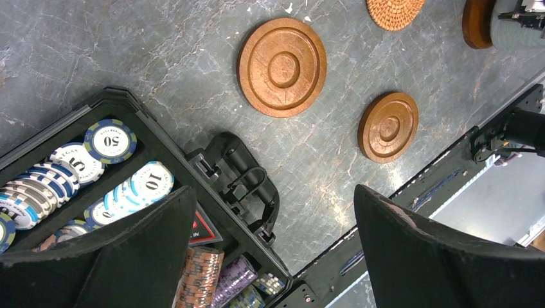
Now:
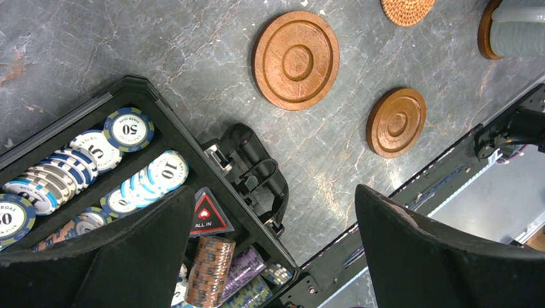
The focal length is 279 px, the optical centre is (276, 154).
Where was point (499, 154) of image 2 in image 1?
[497, 157]
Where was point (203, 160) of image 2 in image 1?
[187, 170]
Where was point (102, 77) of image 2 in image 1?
[84, 89]
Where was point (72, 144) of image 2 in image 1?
[53, 157]
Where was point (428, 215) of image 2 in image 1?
[427, 217]
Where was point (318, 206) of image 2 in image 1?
[311, 213]
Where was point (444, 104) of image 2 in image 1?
[437, 108]
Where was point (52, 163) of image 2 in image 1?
[31, 177]
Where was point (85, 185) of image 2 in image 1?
[67, 198]
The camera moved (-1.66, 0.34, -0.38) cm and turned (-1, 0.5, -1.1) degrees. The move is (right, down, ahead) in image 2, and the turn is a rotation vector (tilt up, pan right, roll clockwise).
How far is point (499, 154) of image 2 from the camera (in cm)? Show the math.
Same point in image 1: (497, 157)
Lens distortion: small
Without the rotation = (497, 157) rotated by (1, -0.5, 1.1) degrees = (493, 156)
Shift in x = 493 - 499 = -6 px, too small to triangulate
Depth by eye ≈ 60.3 cm
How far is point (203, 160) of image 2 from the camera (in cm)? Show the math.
Same point in image 1: (187, 170)
Lens distortion: small
Without the rotation = (187, 170) rotated by (1, -0.5, 1.1) degrees = (184, 163)
Shift in x = 184 - 203 = -19 px
Pixels from centre = 184 - 276 = -92 px
Depth = (focal length * move right - pixels from centre * move ahead) / shift = (279 * (-1.66) - (-92) * (-0.38)) / (-19) = (-463.14 - 34.96) / (-19) = -498.1 / (-19) = 26.2 cm
